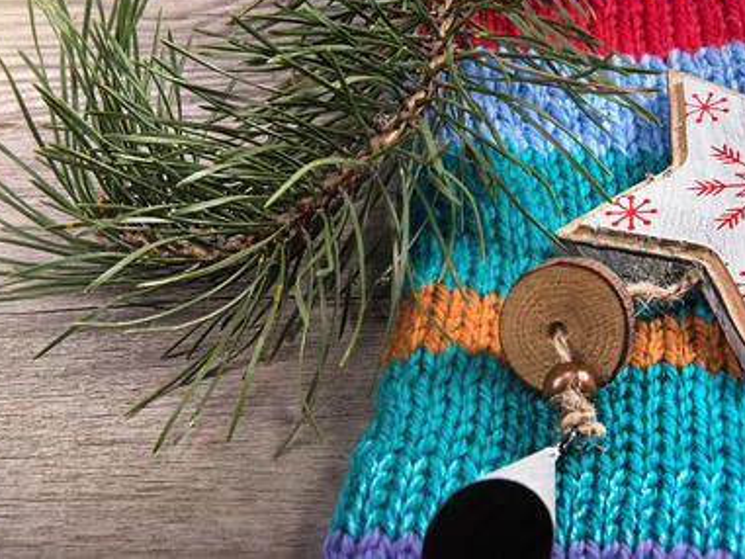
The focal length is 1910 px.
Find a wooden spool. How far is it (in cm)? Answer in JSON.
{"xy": [571, 313], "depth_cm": 43.6}
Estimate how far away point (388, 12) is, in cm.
48.3
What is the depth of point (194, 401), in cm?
47.7
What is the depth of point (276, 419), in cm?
47.3
